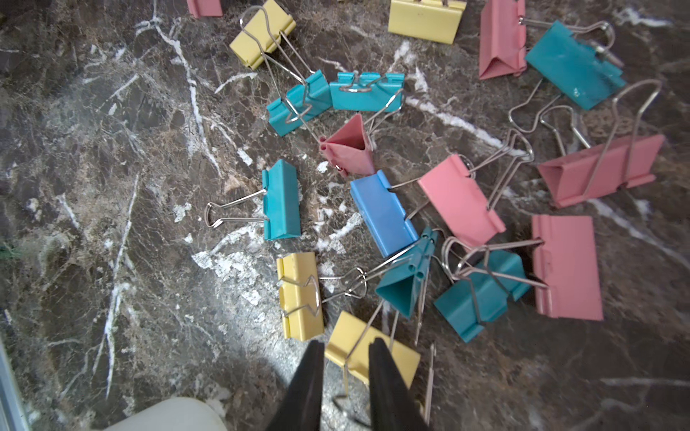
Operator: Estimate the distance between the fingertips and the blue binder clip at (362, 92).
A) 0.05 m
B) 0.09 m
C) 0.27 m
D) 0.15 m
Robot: D
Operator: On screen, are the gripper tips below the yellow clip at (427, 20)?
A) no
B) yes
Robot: B
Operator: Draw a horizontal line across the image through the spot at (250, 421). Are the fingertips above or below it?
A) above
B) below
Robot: A
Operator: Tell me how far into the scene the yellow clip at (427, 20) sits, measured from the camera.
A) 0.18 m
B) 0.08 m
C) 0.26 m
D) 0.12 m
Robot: A
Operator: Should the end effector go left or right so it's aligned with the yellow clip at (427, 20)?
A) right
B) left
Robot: A
